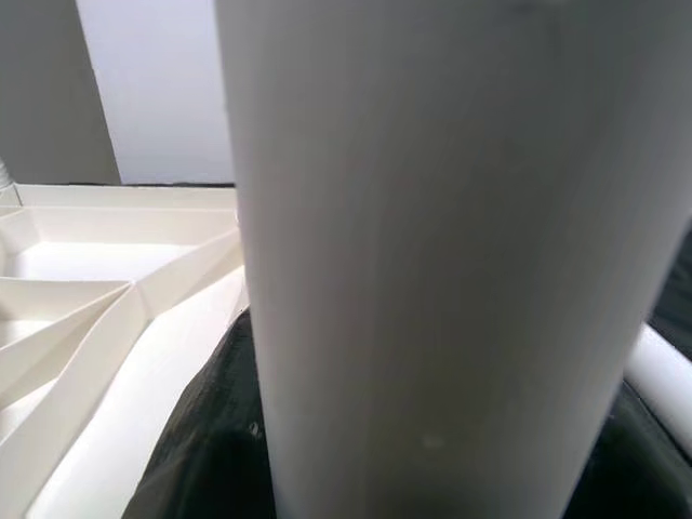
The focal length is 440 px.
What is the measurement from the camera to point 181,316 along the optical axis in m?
0.27

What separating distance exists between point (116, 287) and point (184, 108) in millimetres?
213

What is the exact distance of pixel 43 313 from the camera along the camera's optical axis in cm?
26.8

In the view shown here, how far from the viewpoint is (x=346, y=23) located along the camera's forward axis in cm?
3.9

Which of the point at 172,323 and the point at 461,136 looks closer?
the point at 461,136

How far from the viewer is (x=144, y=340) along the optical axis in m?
0.25

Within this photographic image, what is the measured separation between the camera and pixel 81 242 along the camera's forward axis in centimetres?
33.8

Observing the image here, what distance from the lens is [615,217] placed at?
0.05 metres

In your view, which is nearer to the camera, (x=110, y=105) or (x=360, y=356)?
(x=360, y=356)

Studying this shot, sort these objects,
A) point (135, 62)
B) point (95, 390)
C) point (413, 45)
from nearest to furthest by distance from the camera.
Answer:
point (413, 45)
point (95, 390)
point (135, 62)

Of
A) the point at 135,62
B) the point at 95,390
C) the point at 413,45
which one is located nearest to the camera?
the point at 413,45

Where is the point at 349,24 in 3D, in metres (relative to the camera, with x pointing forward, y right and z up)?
(0.039, 0.000, 0.020)

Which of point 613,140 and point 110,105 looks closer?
point 613,140

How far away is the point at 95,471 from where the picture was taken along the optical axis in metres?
0.18

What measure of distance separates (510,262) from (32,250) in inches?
15.17

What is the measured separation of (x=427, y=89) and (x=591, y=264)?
0.089 feet

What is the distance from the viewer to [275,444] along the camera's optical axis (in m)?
0.06

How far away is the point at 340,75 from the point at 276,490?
0.06m

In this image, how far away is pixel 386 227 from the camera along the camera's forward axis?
44mm

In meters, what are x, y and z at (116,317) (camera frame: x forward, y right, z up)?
(0.252, -0.135, -0.038)

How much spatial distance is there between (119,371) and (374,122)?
235 mm

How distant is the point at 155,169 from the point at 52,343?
0.833 ft

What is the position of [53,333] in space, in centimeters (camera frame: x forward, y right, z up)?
(23.8, -16.2, -4.5)
